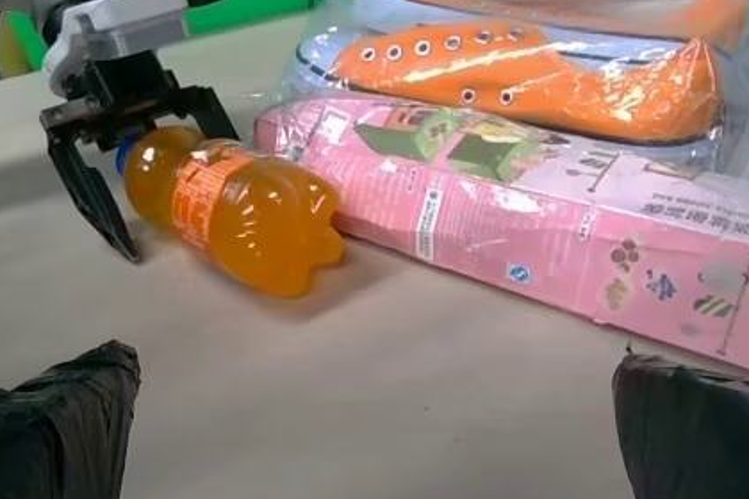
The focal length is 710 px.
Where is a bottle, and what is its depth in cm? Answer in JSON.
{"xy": [245, 207], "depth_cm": 31.5}
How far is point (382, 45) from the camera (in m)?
0.436
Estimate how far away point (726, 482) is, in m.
0.074
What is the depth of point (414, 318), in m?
0.317
